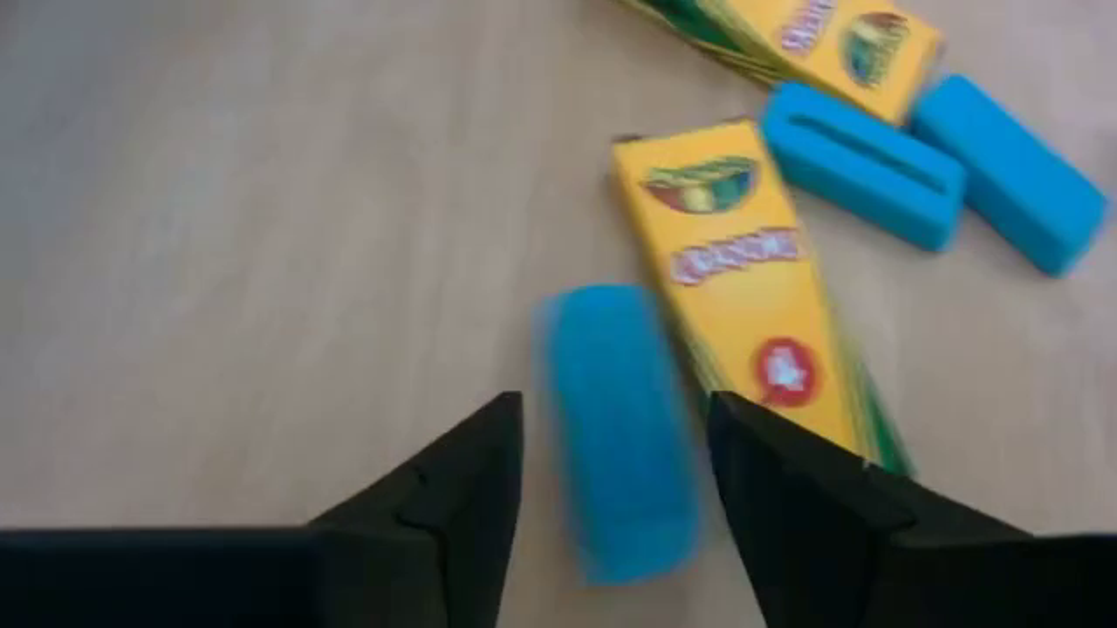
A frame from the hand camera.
Query: Measure longest side of the blue eraser @ 609,435. [inches] Digits only.
Result: 2.4
Query: Verify: width of the blue eraser @ 609,435 > 2 inches?
Result: No.
Query: What's the range from the camera to the crayon box @ 758,314 in inches? Digits only.
Result: 4.8
Query: So how far away from us is the blue eraser @ 609,435 in this picture in inches? Digits only.
Result: 4.5
